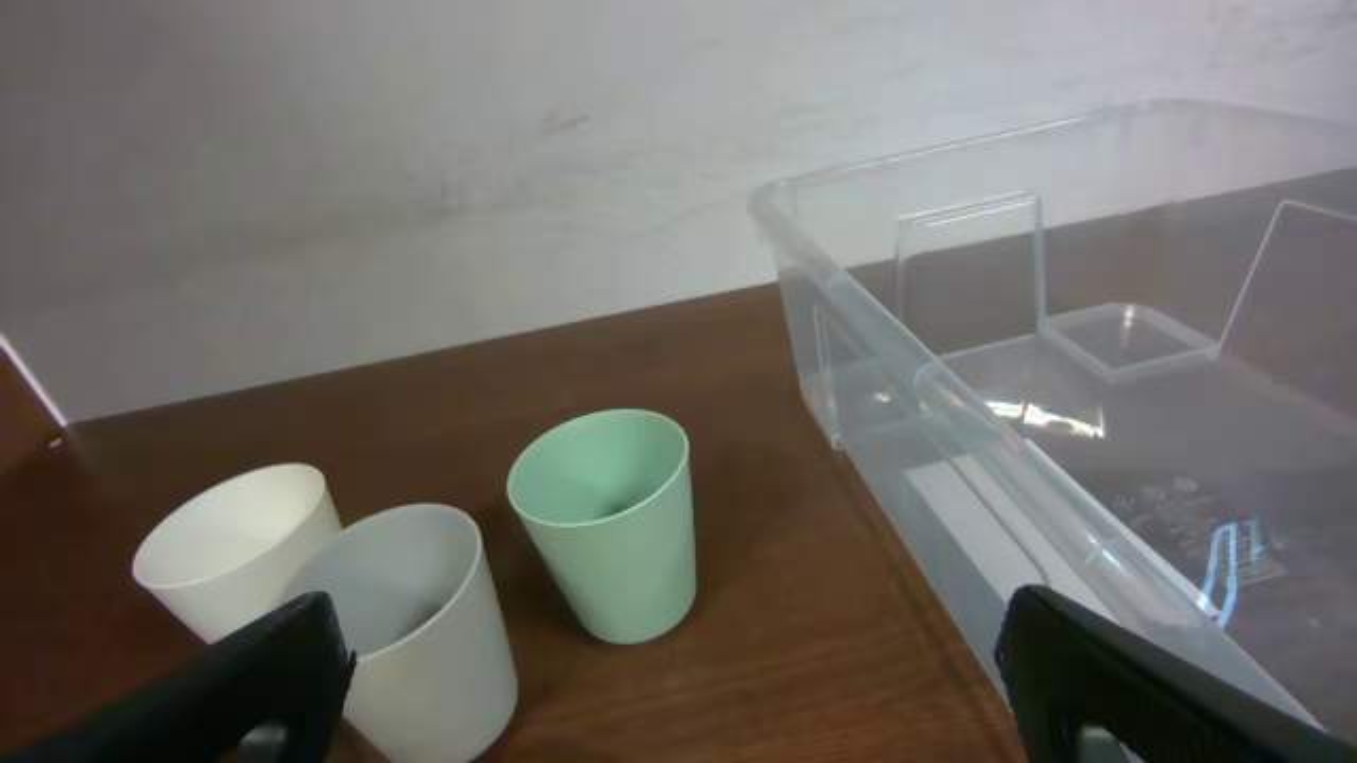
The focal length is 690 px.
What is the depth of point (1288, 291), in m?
0.357
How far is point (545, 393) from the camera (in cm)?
53.0
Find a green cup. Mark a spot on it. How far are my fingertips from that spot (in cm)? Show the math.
Where the fingertips would meet: at (674, 627), depth: about 9.5 cm
Green cup: at (601, 488), depth: about 33.8 cm
Ahead = object depth - fingertip depth = 33.8 - 9.5 = 24.3 cm
Right of the fingertips: about -3.8 cm
Down from the fingertips: about 1.7 cm
Straight-line distance = sqrt(ahead^2 + right^2 + down^2) = sqrt(24.3^2 + (-3.8)^2 + 1.7^2) = 24.7 cm
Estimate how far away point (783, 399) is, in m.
0.463
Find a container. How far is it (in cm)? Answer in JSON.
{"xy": [1071, 278], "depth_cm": 45.1}
